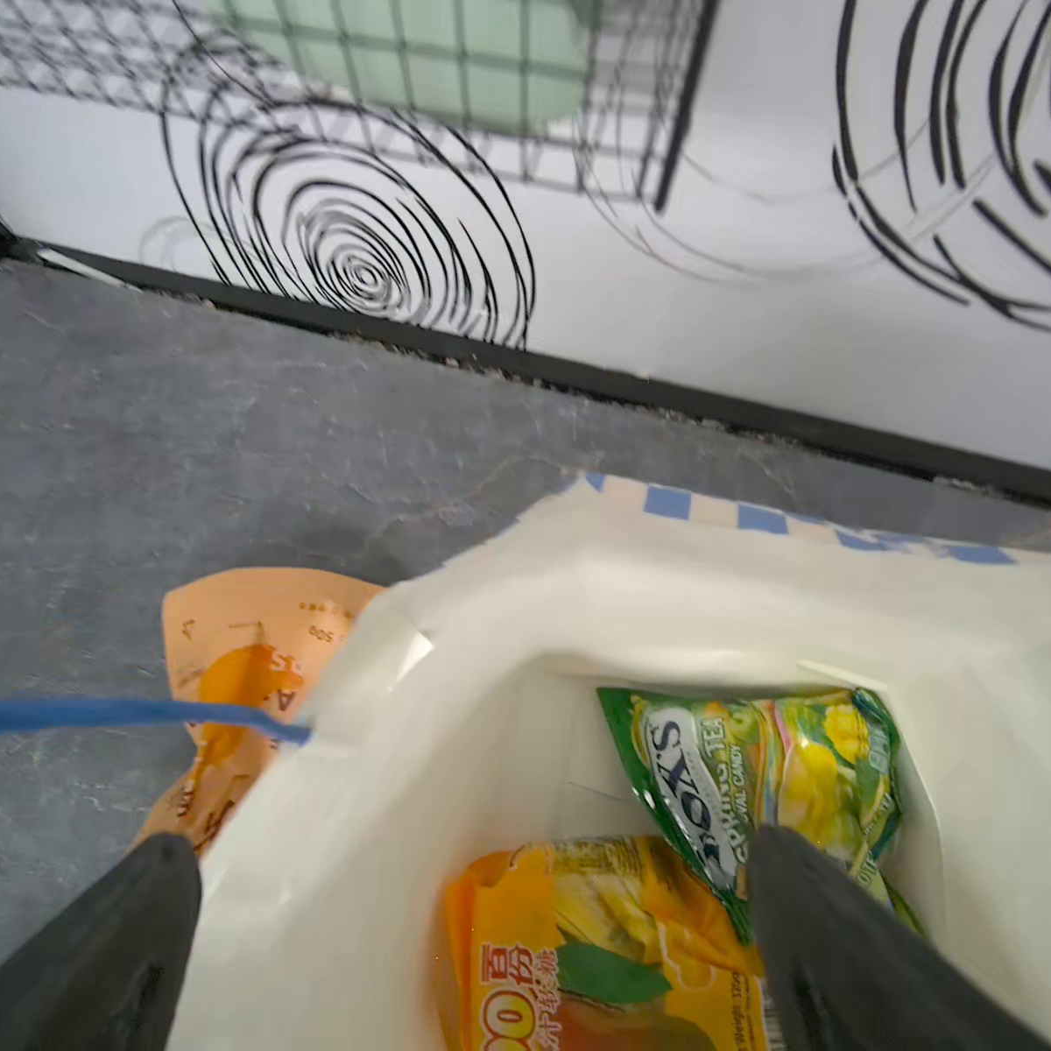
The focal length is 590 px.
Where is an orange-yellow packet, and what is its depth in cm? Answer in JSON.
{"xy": [596, 954], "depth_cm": 27.6}
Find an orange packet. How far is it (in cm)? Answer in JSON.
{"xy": [251, 625], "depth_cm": 35.1}
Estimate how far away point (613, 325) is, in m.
0.448
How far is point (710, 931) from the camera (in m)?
0.276
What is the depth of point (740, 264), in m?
0.367
